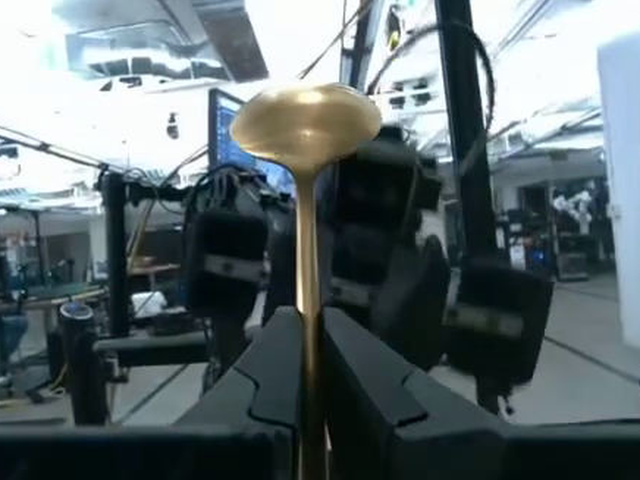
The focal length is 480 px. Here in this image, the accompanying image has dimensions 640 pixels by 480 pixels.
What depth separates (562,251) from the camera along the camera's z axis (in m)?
5.423

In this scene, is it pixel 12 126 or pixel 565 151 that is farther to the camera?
pixel 565 151

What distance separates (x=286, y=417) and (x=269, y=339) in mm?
26

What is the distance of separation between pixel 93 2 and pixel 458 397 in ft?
12.547

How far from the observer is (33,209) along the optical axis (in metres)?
4.814

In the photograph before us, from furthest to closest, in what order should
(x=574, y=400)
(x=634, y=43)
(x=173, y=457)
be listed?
1. (x=634, y=43)
2. (x=574, y=400)
3. (x=173, y=457)

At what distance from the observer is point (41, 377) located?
13.399ft

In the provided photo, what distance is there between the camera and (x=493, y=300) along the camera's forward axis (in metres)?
0.250

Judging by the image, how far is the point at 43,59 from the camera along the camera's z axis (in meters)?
3.516

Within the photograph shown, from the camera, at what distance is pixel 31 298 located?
4217 mm

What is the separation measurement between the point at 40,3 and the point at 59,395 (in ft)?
10.124

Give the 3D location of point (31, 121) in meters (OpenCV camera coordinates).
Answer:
(-2.746, -1.135, 4.237)

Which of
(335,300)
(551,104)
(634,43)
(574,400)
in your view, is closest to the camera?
(335,300)

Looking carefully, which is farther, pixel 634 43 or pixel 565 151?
pixel 565 151

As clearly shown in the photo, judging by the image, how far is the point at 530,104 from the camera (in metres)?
5.029

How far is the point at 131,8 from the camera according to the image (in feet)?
10.679

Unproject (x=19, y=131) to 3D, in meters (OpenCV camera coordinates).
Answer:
(-2.815, -1.021, 4.159)

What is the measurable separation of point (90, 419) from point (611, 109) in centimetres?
404.9

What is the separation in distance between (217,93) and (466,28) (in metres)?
0.466

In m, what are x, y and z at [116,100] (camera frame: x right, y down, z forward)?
(-1.884, -1.291, 4.217)

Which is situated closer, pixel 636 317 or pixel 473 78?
pixel 473 78

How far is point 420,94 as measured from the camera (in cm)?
468.9

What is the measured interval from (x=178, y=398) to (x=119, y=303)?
2.832 m
